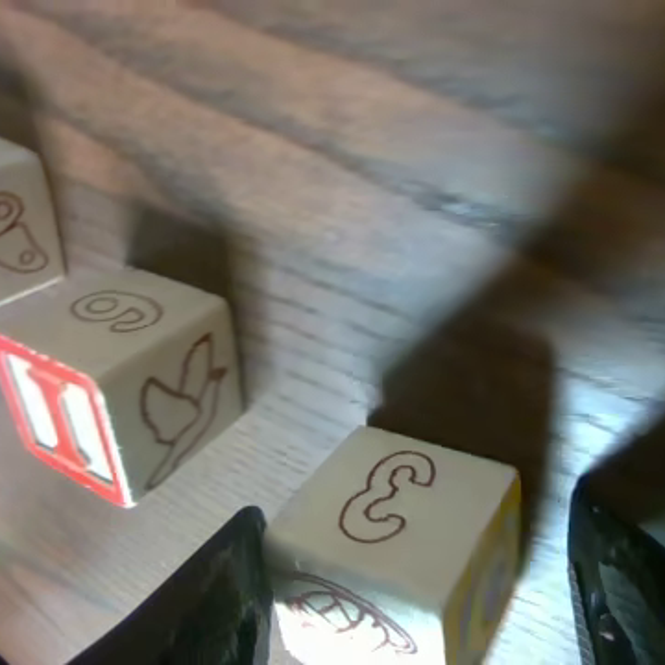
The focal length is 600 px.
sideways and vertical correction to aim the gripper at the cube located at (x=394, y=534)? Left 1mm; up 8mm.
